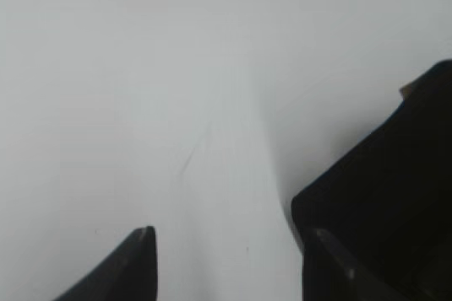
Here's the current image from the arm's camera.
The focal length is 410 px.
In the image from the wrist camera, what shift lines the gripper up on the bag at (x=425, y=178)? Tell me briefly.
Shift 3 inches to the right and 0 inches up.
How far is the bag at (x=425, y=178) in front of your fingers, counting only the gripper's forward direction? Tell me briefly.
2 inches ahead.
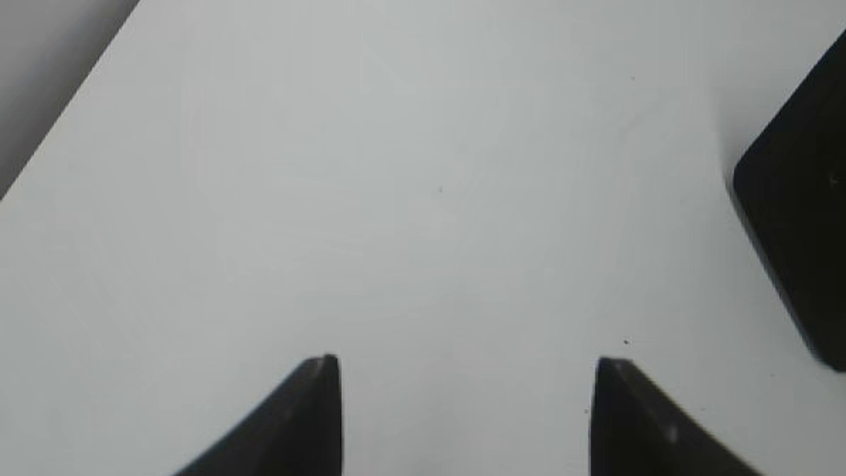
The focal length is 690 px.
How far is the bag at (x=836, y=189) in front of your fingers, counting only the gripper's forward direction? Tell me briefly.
10 inches ahead.
